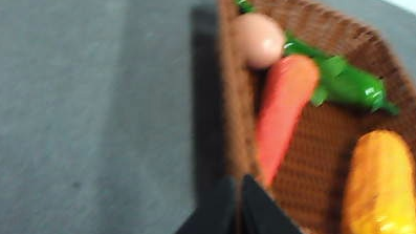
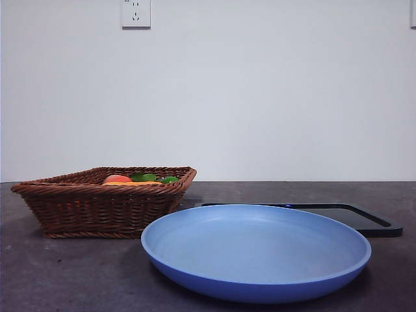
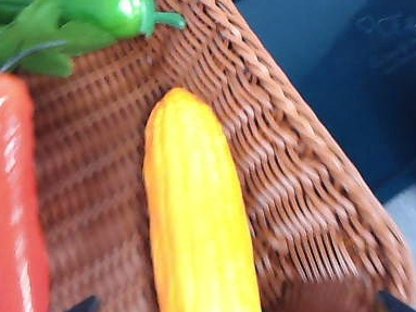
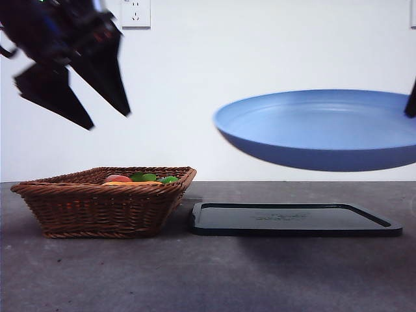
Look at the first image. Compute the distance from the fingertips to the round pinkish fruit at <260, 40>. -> 28.3cm
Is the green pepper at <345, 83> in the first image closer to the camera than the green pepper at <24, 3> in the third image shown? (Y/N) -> N
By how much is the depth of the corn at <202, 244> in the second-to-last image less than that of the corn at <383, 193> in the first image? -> 8.7cm
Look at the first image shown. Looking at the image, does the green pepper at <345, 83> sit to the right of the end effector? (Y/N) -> Y
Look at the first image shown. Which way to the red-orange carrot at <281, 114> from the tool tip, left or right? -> Right
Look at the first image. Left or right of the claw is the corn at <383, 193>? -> Right
